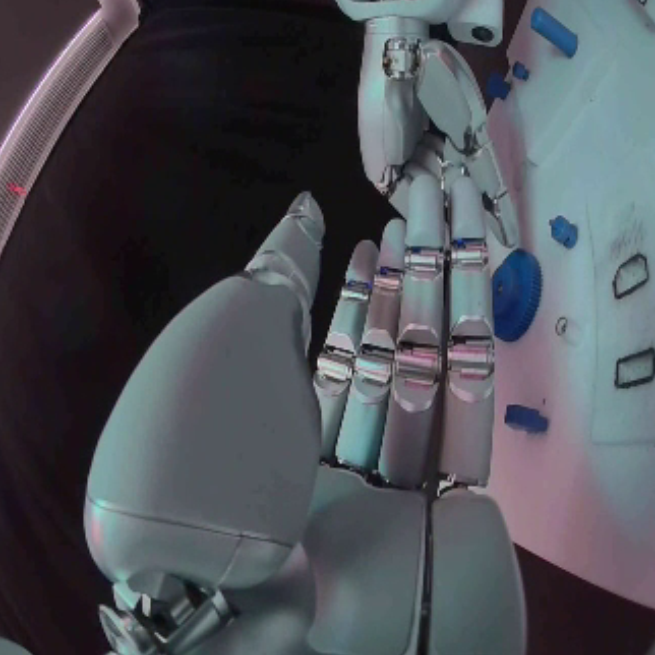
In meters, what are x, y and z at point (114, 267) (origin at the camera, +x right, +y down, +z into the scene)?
(-0.578, -0.126, 0.603)

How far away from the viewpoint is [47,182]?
1.978 ft

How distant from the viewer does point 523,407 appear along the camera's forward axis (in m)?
0.157

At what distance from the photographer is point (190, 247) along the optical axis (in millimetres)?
624

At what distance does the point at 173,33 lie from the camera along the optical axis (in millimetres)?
706

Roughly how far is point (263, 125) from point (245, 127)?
5.3 centimetres

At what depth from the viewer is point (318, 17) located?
29.15 inches

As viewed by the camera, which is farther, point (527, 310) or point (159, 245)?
point (159, 245)

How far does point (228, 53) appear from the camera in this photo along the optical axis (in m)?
0.701

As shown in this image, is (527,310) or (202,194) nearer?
(527,310)

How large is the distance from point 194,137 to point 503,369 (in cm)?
83.5

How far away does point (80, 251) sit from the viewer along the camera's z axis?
59.7cm

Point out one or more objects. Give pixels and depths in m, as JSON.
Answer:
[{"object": "gear", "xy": [517, 295], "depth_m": 0.189}]

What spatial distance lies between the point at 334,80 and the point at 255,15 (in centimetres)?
41.9

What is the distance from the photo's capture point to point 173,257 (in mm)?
619

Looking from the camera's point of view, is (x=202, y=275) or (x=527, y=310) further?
(x=202, y=275)

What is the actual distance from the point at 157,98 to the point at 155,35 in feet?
1.144

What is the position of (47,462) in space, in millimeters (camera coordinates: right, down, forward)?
(-825, 361, 521)
